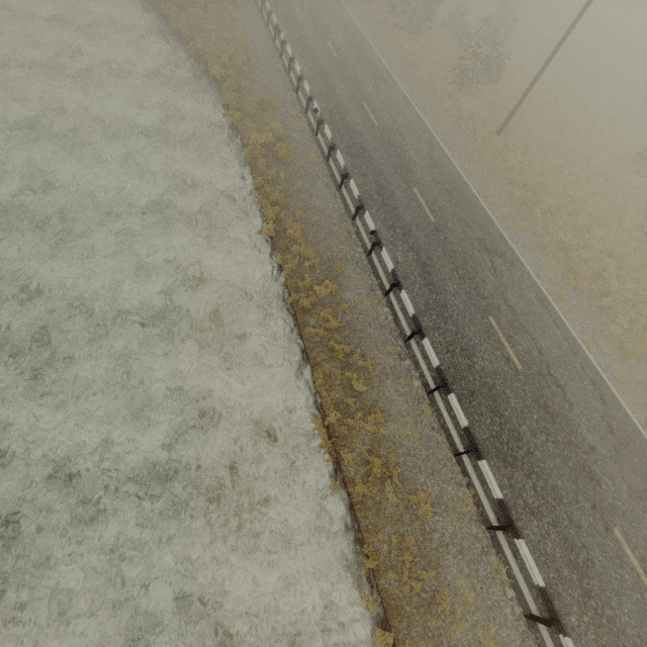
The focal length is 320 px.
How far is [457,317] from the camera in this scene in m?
12.4

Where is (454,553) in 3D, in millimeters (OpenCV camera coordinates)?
(3551, 6237, 8773)

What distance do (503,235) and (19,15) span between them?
28.9m

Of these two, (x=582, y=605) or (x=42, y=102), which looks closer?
(x=582, y=605)

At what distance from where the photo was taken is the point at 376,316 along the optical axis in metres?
12.1

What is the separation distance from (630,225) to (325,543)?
2223 centimetres

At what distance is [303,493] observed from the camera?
9.28m

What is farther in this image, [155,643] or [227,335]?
[227,335]

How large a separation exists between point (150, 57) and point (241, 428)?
846 inches

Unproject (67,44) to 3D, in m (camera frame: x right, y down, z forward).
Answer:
(-13.95, -15.16, 17.61)

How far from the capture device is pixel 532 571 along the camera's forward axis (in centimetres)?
830

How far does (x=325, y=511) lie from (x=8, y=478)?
821cm

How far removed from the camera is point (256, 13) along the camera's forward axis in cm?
2272

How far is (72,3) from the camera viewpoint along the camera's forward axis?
775 inches

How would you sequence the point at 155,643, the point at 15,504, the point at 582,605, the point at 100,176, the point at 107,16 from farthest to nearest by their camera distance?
the point at 107,16
the point at 100,176
the point at 582,605
the point at 15,504
the point at 155,643

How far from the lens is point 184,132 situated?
623 inches

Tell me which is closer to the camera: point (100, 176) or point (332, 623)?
point (332, 623)

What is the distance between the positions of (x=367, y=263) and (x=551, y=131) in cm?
1901

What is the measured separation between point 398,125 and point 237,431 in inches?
722

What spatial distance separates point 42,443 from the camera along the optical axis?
872 cm

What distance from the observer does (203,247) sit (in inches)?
505

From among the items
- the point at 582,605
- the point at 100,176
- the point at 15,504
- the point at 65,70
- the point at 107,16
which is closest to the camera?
the point at 15,504
